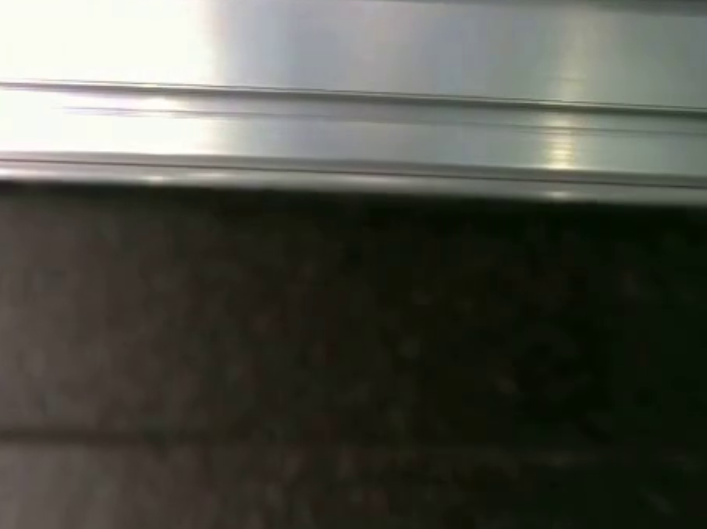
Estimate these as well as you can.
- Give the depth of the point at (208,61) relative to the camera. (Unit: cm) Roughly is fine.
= 20
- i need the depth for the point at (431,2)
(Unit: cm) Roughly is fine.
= 20
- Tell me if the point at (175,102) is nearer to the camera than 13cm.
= Nope
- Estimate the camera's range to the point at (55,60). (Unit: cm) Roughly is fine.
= 20
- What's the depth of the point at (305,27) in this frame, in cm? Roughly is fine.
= 20
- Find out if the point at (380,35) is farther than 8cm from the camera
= Yep
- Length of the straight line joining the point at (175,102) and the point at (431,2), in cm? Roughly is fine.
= 9
